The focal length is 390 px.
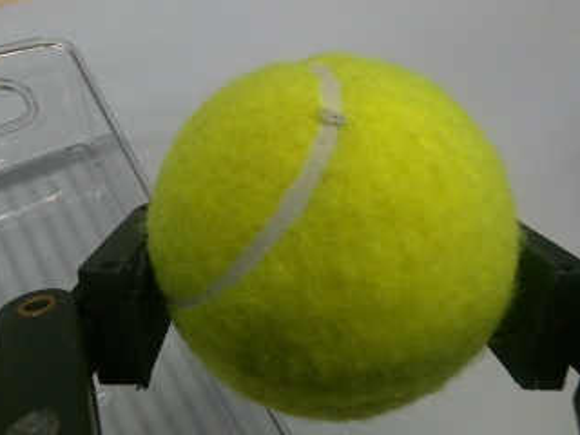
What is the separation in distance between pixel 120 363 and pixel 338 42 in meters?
0.29

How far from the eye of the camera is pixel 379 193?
5.6cm

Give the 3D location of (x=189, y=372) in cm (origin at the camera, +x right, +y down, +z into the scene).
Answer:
(-5.0, 7.7, 19.3)

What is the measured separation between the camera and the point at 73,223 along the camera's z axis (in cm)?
20.2

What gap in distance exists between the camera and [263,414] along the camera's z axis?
0.20 metres

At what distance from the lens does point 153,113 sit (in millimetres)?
239

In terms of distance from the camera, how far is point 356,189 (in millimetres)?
56

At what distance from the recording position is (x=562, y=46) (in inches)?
15.45

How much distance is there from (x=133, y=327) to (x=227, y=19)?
26.9cm

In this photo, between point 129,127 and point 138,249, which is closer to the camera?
point 138,249

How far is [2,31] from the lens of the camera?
9.10 inches

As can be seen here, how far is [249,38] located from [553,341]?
0.27 metres

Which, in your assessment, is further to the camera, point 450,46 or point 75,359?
point 450,46

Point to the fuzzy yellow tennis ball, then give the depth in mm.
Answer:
(330, 240), 56 mm

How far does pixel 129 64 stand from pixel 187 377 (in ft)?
0.63

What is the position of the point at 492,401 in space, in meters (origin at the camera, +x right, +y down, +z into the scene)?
(0.117, 0.107, 0.233)

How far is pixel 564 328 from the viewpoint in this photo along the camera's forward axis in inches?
3.01

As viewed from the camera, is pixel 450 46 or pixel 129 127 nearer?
pixel 129 127
